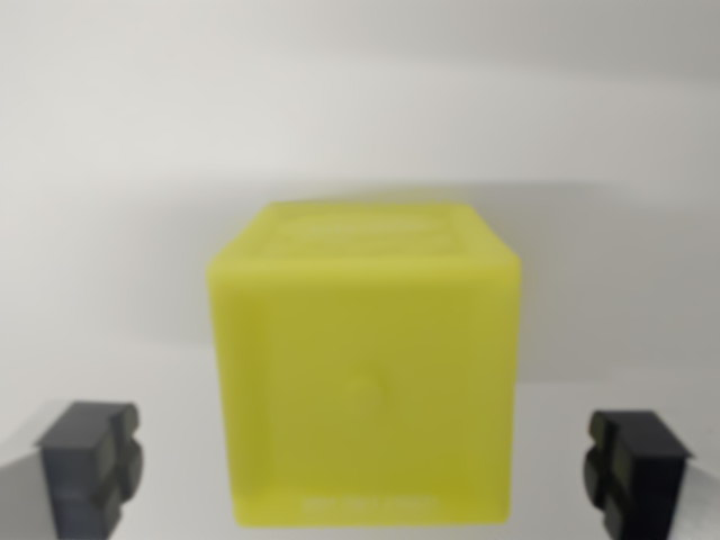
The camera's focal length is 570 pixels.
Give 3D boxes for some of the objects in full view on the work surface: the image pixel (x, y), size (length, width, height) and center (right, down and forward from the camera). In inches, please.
yellow cube: [366, 353]; [2.2, 2.2, 2.2]; [0.1, 0.7, 5.2] in

